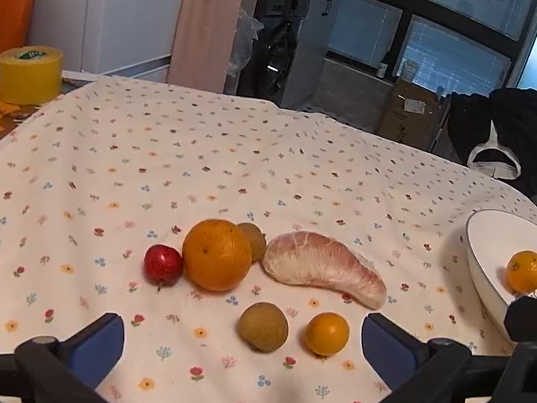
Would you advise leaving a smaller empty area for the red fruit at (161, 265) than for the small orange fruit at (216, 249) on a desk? yes
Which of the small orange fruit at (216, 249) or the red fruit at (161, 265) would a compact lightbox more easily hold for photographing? the red fruit
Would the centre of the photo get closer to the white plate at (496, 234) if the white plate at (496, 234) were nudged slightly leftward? yes
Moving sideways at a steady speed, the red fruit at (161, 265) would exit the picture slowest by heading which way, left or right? right
